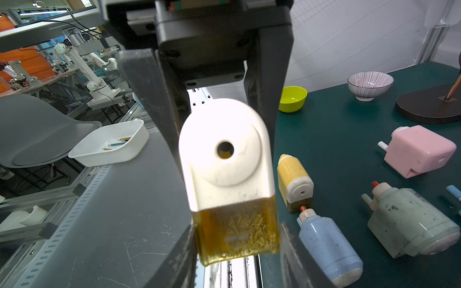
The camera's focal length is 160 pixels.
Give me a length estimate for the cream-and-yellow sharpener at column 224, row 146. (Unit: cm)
About 7.9 cm
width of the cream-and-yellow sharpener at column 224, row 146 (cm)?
About 4.4 cm
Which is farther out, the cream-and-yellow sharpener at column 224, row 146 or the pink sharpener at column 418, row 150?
The pink sharpener
